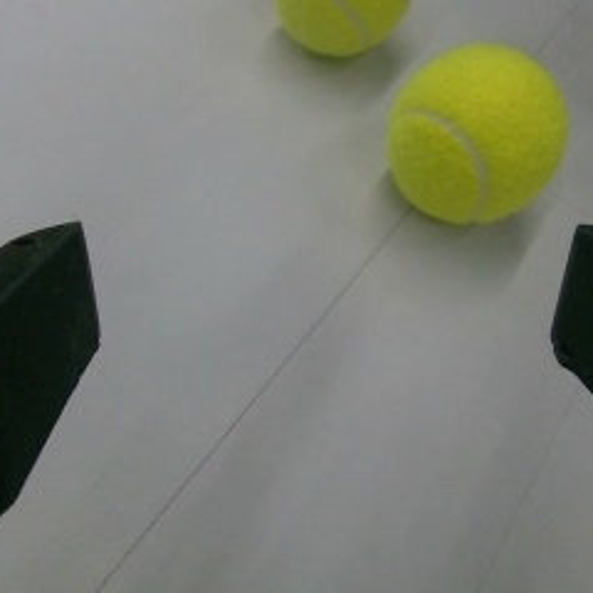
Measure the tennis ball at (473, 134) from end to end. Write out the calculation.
Real span ≈ 6.3 cm
Endpoints: (389, 134), (567, 134)
Span in pixels = 567 - 389 = 178 px
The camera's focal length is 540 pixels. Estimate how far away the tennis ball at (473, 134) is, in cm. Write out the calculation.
Depth = focal length · real span / span in pixels = 540 · 6.3 / 178 = 19.1 cm
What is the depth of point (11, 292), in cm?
7.3
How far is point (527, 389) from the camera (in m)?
0.197
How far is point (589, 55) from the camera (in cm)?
29.5
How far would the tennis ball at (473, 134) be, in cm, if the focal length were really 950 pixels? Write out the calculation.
Depth = focal length · real span / span in pixels = 950 · 6.3 / 178 = 33.6 cm
